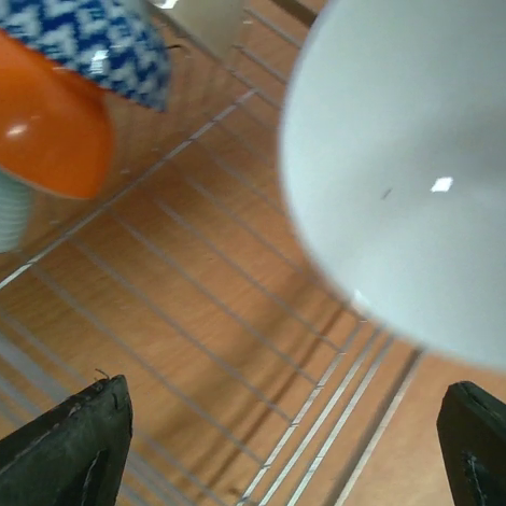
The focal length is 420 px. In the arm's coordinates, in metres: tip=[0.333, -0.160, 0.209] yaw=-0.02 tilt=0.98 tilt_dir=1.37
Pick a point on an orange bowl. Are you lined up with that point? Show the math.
Orange bowl: at (30, 115)
Spot straight below the gripper: (205, 454)
Error right in the picture ≈ -0.110 m
Error up in the picture ≈ 0.138 m
Picture right, in the arm's axes = (cos(yaw), sin(yaw)) = (cos(-0.02), sin(-0.02)) = (1.000, -0.020)
Picture up, in the arm's axes = (-sin(yaw), cos(yaw)) = (0.020, 1.000)
Move = error right × picture right + error up × picture up = -0.110 × (1.000, -0.020) + 0.138 × (0.020, 1.000) = (-0.107, 0.140) m
New position = tip + move = (0.333, -0.160) + (-0.107, 0.140) = (0.226, -0.020) m
Distance to move = √((-0.107)² + 0.140²) = 0.176 m
Lined up (within 0.02 m)? 0.176 ≥ 0.02, so no
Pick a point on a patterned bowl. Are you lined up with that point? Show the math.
Patterned bowl: at (102, 40)
Spot straight below the gripper: (205, 454)
Error right in the picture ≈ -0.084 m
Error up in the picture ≈ 0.181 m
Picture right, in the arm's axes = (cos(yaw), sin(yaw)) = (cos(-0.02), sin(-0.02)) = (1.000, -0.020)
Picture up, in the arm's axes = (-sin(yaw), cos(yaw)) = (0.020, 1.000)
Move = error right × picture right + error up × picture up = -0.084 × (1.000, -0.020) + 0.181 × (0.020, 1.000) = (-0.080, 0.183) m
New position = tip + move = (0.333, -0.160) + (-0.080, 0.183) = (0.253, 0.023) m
Distance to move = √((-0.080)² + 0.183²) = 0.200 m
Lined up (within 0.02 m)? 0.200 ≥ 0.02, so no
